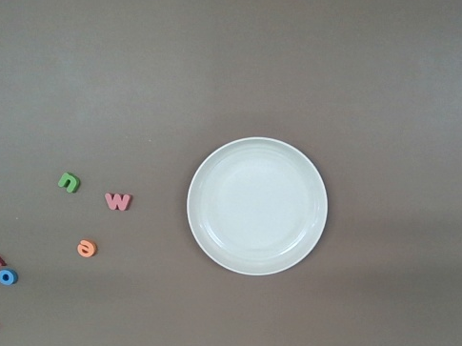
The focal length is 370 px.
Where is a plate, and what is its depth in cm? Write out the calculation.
Location: (257, 204)
Edge pixels: (187, 206), (327, 206)
Apparent span = 327 − 187 = 140 px
True span ≈ 19.9 cm
Distance = focal length × true span ÷ apparent span = 370 × 19.9 ÷ 140 = 52.6 cm
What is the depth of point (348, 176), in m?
0.54
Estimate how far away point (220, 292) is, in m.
0.58
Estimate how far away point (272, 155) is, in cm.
52.0
